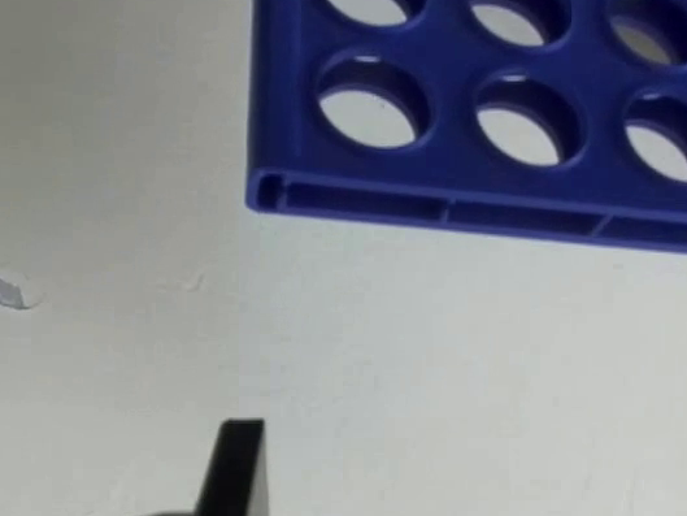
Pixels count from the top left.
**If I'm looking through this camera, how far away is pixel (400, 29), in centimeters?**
19.9 cm.

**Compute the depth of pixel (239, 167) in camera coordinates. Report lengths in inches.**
13.7 in.

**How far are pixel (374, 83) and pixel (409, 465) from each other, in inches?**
7.5 in.

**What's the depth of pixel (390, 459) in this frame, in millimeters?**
345 mm.

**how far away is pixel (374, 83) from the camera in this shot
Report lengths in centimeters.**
19.8 cm.

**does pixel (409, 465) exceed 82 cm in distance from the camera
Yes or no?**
No.

